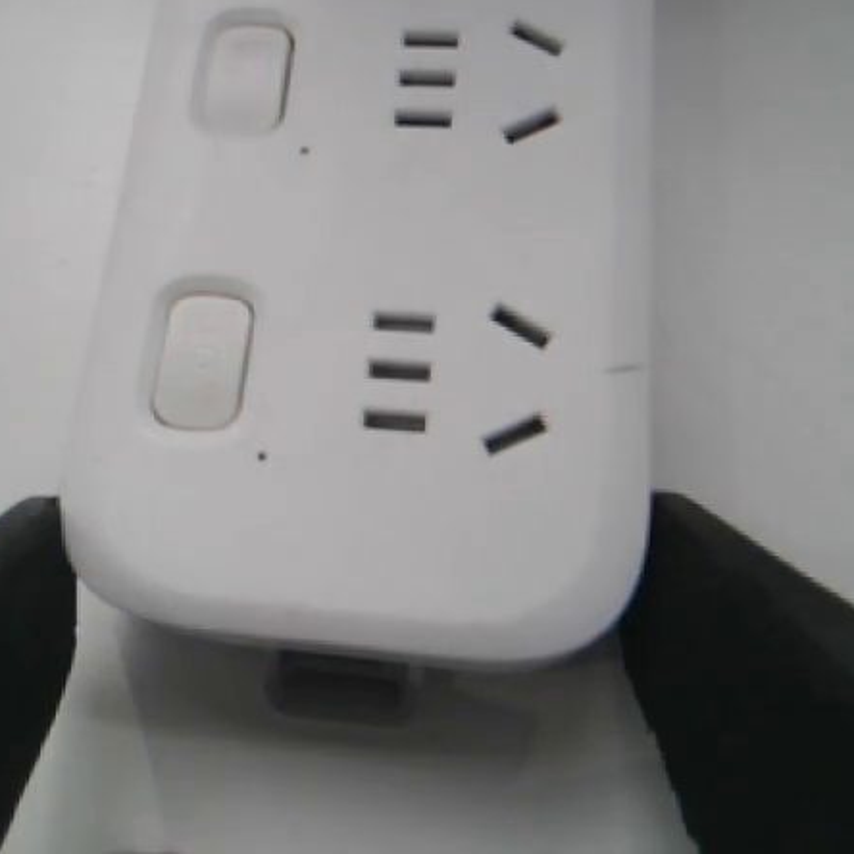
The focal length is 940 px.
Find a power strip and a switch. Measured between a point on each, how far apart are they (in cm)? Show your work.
Power strip: at (358, 435), depth ≈ 11.2 cm
Switch: at (197, 397), depth ≈ 11.6 cm
Offset in the image plane ≈ 2.0 cm
Depth offset = 11.6 − 11.2 = 0.4 cm
Straight-line distance = √(offset in the image plane² + depth offset²) = √(2.0² + 0.4²) = 2.0 cm
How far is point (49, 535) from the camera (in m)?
0.111
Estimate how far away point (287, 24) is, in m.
0.134
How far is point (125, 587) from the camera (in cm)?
11.1
